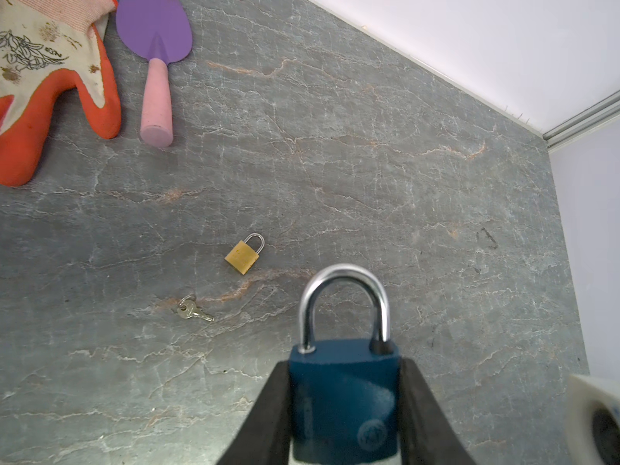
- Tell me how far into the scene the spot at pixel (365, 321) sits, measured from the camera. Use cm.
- Roughly 30.9cm from the viewpoint.
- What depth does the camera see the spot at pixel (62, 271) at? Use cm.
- Approximately 24.4cm.
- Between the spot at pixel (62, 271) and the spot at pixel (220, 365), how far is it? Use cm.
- It comes to 14.9cm.
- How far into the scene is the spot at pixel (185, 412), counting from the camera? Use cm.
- Somewhere near 24.0cm.
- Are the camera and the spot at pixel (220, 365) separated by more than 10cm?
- Yep
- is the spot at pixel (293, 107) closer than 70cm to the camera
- Yep
